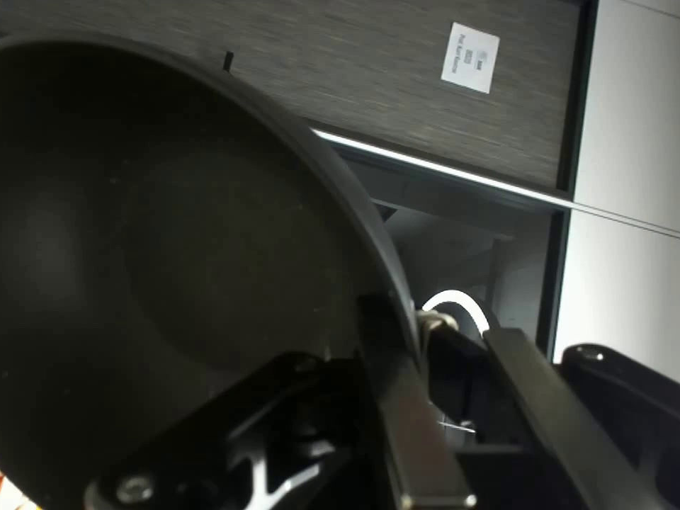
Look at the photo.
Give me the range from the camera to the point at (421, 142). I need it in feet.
8 feet.
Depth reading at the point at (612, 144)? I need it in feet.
9 feet.
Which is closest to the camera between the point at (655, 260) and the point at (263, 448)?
The point at (263, 448).
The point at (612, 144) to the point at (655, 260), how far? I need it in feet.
2 feet.
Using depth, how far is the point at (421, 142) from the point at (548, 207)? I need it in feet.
2 feet.
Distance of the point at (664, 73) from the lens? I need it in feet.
9 feet.
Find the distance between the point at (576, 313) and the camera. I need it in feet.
8 feet.
